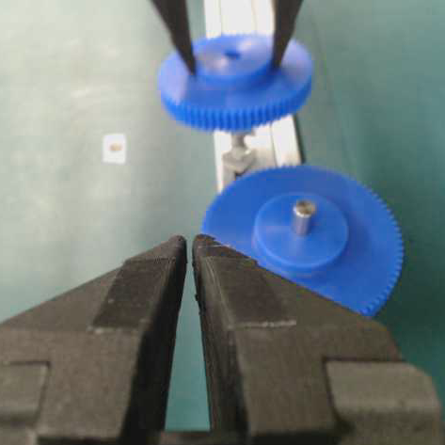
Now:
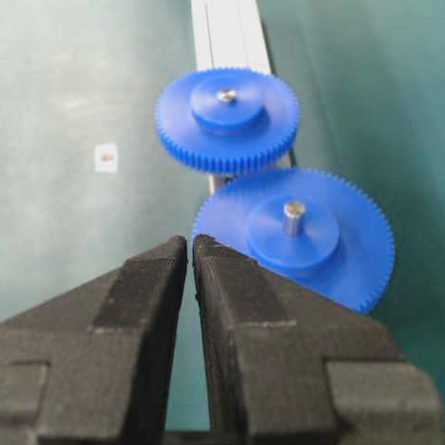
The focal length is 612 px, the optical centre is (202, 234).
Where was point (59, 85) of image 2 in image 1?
[68, 72]
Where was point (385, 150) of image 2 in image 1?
[395, 147]
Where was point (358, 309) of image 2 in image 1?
[365, 309]
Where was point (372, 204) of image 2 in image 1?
[381, 204]
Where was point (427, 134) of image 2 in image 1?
[438, 131]
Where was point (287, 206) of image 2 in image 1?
[297, 205]
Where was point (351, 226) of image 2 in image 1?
[360, 226]
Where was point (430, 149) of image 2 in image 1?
[441, 147]
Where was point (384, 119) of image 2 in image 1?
[395, 116]
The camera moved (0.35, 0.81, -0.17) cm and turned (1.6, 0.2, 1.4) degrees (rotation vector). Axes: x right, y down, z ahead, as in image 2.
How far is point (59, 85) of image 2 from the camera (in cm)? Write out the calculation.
In image 1: (68, 72)
Lens distortion: small
Without the rotation = (68, 72) rotated by (-1.6, -0.2, -1.4) degrees = (63, 93)
Shift in y = 93 - 85 = 8 px, too small to triangulate
Estimated depth ~ 55.8 cm
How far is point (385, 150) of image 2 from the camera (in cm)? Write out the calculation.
In image 1: (395, 147)
Lens distortion: small
Without the rotation = (395, 147) rotated by (-1.6, -0.2, -1.4) degrees = (390, 160)
Shift in y = 160 - 150 = 10 px
Pixels from centre = 160 - 234 = -74 px
Depth = (focal length * move down - pixels from centre * move ahead) / shift = (612 * 0.81 - (-74) * (-0.17)) / 10 = (495.72 - 12.58) / 10 = 483.14 / 10 = 48.3 cm
